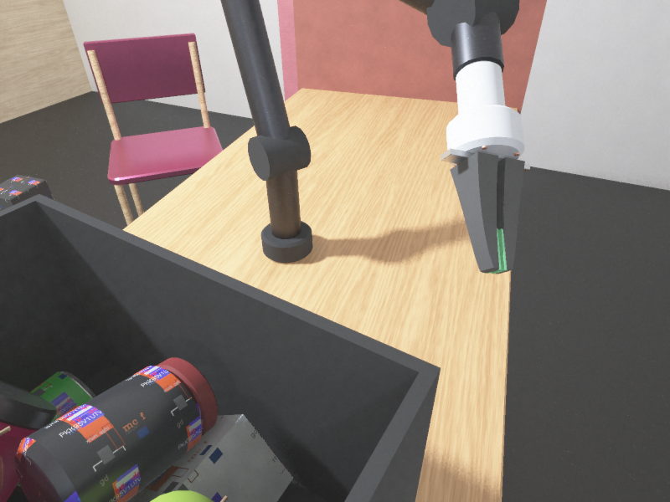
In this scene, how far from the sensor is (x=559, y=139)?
259.7cm

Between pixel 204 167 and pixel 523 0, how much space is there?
0.836m

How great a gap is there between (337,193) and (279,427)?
545 mm

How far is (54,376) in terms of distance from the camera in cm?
43.0

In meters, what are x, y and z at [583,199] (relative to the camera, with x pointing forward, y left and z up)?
(2.426, -1.315, 0.273)

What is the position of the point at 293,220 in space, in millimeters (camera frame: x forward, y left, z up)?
(664, 60, 44)

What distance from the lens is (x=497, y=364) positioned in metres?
0.530

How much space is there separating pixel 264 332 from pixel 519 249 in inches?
77.64

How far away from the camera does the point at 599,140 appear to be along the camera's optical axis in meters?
2.511

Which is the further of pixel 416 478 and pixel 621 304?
pixel 621 304

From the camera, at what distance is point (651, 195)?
96.59 inches

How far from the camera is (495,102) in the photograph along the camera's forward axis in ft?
1.301

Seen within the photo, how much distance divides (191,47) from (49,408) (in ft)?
6.056

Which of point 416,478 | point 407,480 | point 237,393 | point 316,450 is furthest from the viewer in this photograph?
point 237,393

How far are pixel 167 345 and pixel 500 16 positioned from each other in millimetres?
433

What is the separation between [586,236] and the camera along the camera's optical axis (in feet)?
7.062

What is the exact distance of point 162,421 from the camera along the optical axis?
0.300 meters

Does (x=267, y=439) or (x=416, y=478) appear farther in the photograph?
(x=267, y=439)

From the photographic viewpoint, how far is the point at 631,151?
2.473 metres

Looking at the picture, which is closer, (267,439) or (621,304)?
(267,439)

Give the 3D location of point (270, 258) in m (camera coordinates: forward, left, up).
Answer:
(0.689, 0.098, -0.011)

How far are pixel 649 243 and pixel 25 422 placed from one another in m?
2.437

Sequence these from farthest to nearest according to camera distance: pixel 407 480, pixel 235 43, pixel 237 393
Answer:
pixel 235 43
pixel 237 393
pixel 407 480
